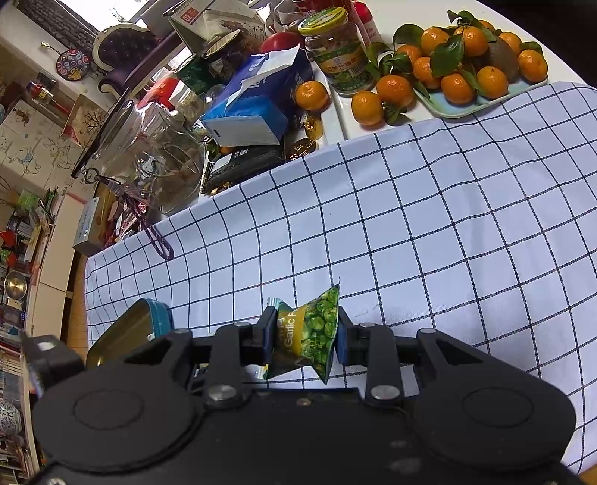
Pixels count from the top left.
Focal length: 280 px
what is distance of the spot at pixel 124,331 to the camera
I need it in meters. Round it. 0.40 meters.
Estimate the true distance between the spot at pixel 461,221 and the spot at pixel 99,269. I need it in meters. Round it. 0.58 meters.
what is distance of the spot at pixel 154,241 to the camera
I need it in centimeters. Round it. 37 centimeters.
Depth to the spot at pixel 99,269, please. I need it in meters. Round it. 0.43 meters.
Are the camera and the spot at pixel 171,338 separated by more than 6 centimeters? Yes.
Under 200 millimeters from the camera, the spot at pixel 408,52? No.
